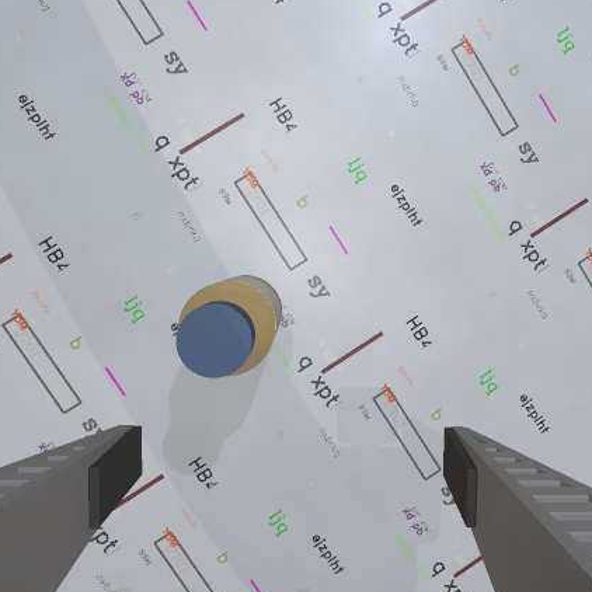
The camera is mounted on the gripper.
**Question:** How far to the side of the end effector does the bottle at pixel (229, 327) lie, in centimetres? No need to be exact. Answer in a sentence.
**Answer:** The TCP must translate sideways to align with the bottle at pixel (229, 327), by 3cm to the left.

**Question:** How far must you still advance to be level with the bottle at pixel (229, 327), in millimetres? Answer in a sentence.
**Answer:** Projected onto the approach axis, the distance from the fingertips to the bottle at pixel (229, 327) comes to 70mm.

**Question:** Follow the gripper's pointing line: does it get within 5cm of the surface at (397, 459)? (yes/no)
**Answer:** No

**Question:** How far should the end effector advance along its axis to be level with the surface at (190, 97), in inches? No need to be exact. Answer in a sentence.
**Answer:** Along the tool axis, the surface at (190, 97) sits beyond the tool tip by 7in.

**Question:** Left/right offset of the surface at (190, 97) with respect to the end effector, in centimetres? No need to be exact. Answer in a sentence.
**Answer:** In the left-right direction, the surface at (190, 97) is displaced from the claw by 8cm to the left.

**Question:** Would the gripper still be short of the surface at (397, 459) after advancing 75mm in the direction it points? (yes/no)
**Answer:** Yes

